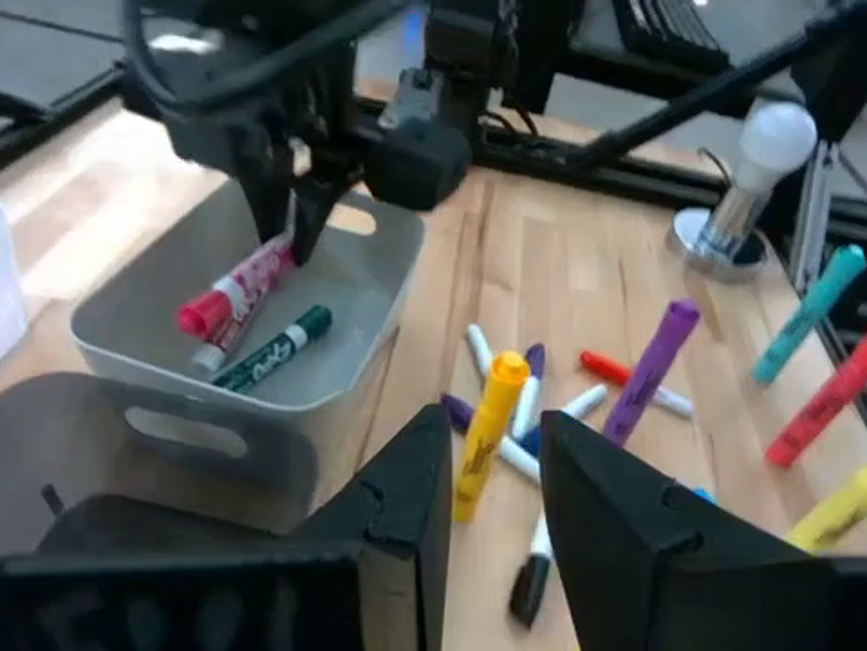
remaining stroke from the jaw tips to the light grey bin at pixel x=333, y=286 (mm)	336
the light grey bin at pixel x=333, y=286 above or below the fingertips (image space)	above
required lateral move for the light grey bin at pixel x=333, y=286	left
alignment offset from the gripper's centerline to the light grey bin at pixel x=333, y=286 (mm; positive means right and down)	[-100, 66]
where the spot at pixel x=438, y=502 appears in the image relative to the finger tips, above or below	below
